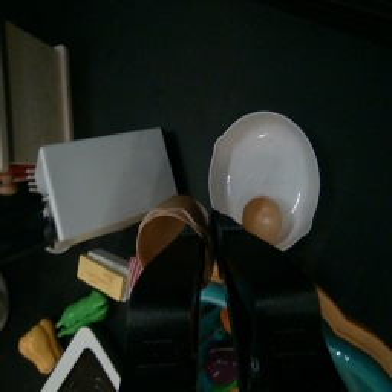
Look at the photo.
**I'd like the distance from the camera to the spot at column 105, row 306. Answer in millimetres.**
It's 334 millimetres away.

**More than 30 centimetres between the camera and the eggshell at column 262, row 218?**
Nope

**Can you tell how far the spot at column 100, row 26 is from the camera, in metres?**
About 0.326 metres from the camera.

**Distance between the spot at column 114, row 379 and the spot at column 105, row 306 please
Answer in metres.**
It's about 0.071 metres.

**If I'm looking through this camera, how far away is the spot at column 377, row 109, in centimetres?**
It's roughly 22.3 centimetres from the lens.

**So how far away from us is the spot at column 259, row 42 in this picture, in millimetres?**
It's 257 millimetres away.

